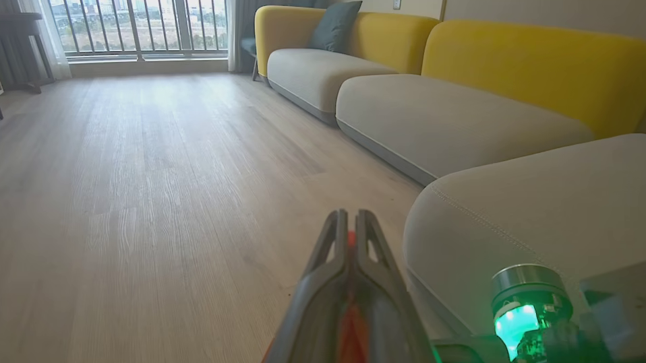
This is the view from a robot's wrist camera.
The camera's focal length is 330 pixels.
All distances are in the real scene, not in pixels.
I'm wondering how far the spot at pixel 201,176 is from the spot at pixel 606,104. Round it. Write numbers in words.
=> Six feet.
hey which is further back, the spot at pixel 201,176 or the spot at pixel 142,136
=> The spot at pixel 142,136.
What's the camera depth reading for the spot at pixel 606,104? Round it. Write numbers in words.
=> Four feet.
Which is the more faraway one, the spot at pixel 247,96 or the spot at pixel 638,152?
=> The spot at pixel 247,96.
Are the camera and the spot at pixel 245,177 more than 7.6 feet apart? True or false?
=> False.
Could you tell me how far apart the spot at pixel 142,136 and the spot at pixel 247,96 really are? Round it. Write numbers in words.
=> Three feet.
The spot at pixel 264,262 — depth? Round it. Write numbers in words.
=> Three feet.
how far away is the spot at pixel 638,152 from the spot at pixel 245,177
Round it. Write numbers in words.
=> Five feet.
